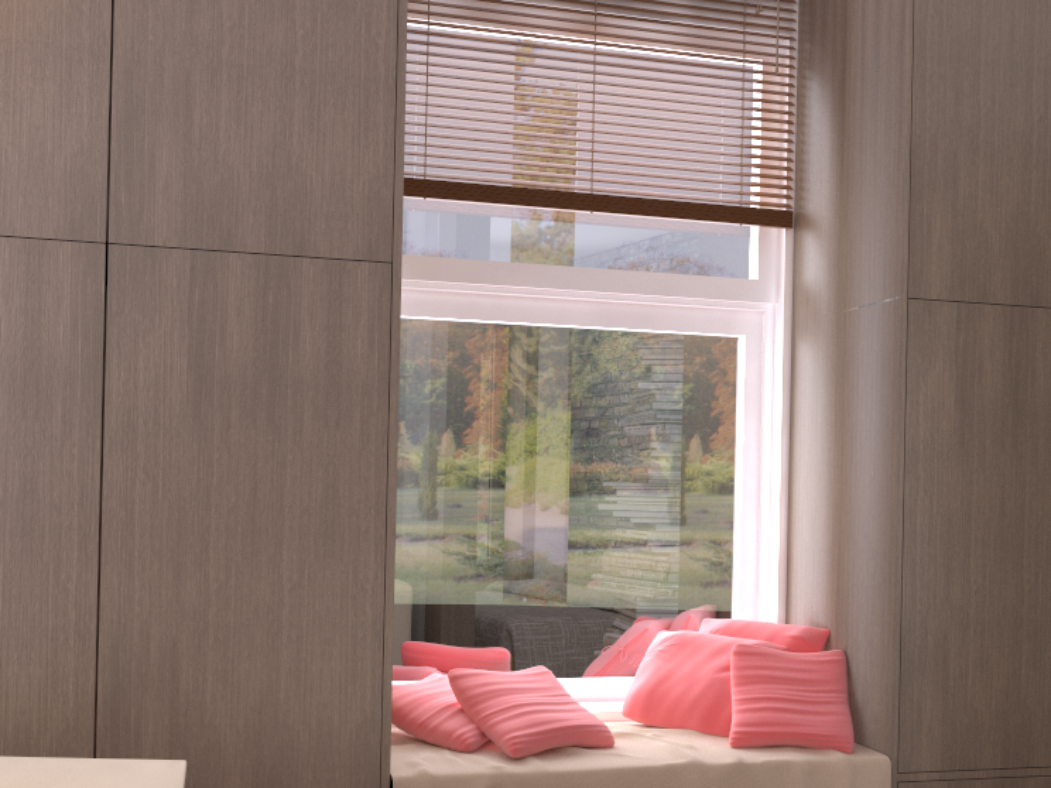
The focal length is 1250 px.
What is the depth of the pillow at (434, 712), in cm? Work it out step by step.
Edge pixels: (393, 724), (476, 725)
Actual size ≈ 23.7 cm
Size in pixels = √((476 - 393)² + (725 - 724)²) = 83 px
Depth = focal length · actual size / size in pixels = 1250 · 23.7 / 83 = 356.9 cm
